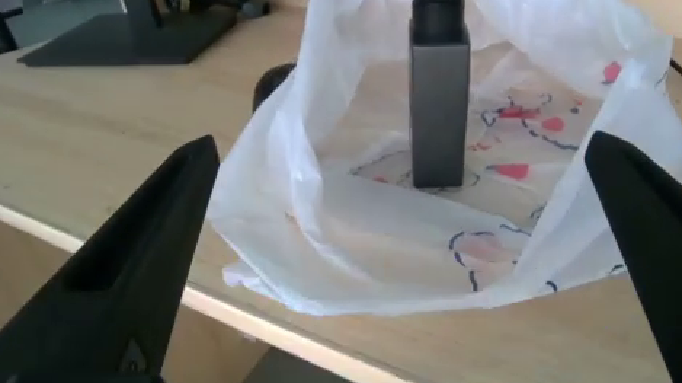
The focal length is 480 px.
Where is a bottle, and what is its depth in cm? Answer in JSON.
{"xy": [438, 80], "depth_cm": 28.0}
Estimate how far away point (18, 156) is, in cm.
40.3
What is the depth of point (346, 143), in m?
0.370
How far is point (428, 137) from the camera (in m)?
0.303
